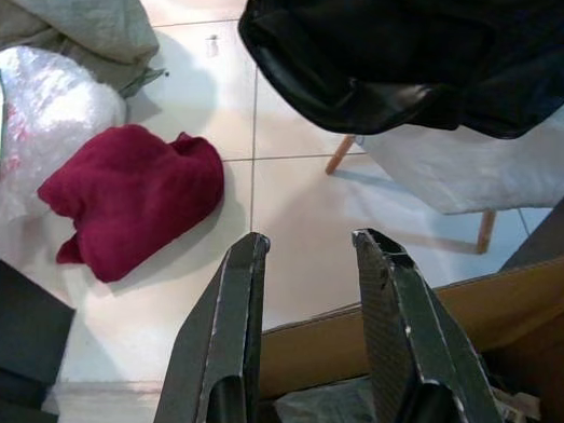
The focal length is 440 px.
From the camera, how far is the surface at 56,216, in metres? Maybe 0.939 metres.
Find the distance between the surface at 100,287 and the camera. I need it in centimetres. 86.9 centimetres, roughly.
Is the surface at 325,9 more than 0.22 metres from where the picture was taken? Yes
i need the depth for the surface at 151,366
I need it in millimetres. The depth is 786 millimetres.
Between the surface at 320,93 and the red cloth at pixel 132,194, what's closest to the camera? The nearer one is the surface at 320,93.
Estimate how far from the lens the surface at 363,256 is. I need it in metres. 0.107 metres.
